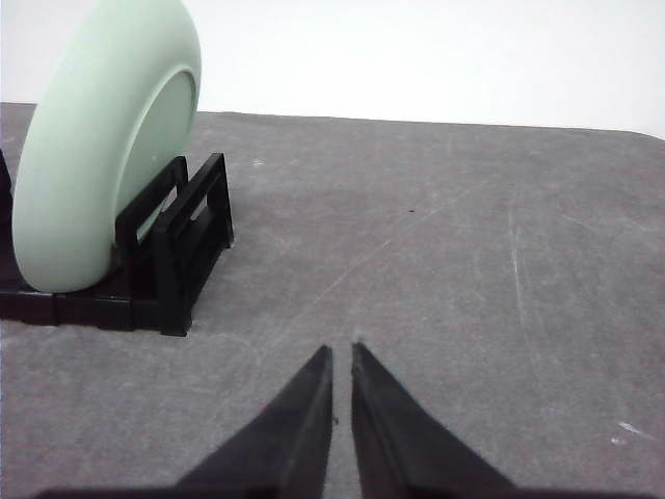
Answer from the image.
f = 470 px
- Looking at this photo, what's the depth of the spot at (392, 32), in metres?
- About 0.621 m from the camera.
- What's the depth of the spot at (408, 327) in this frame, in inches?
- The camera is 12.1 in from the spot at (408, 327).
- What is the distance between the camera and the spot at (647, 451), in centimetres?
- Close to 23.6 cm.
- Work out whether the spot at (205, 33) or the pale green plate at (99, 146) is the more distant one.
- I'd go with the spot at (205, 33).
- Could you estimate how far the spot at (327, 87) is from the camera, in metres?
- 0.663 m or so.
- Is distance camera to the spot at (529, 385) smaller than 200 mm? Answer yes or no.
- No
